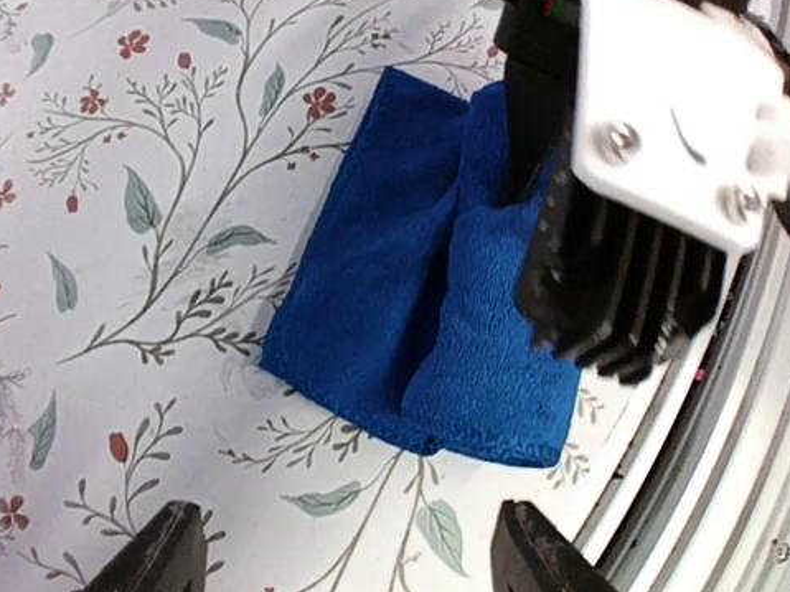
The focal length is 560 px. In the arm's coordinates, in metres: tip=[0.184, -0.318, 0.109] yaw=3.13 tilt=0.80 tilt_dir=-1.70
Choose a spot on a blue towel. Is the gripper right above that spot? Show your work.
Blue towel: at (398, 328)
Spot straight below the gripper: (317, 486)
Offset right in the image ≈ 0.026 m
Offset up in the image ≈ 0.056 m
Image right, in the arm's axes = (cos(yaw), sin(yaw)) = (cos(3.13), sin(3.13)) = (-1.000, 0.012)
Image up, in the arm's axes = (-sin(yaw), cos(yaw)) = (-0.012, -1.000)
Move = offset right * image right + offset up * image up = 0.026 * (-1.000, 0.012) + 0.056 * (-0.012, -1.000) = (-0.027, -0.056) m
Target = tip + move = (0.184, -0.318) + (-0.027, -0.056) = (0.157, -0.374) m
Distance to move = sqrt((-0.027)^2 + (-0.056)^2) = 0.062 m
Lined up (within 0.02 m)? 0.062 >= 0.02, so no
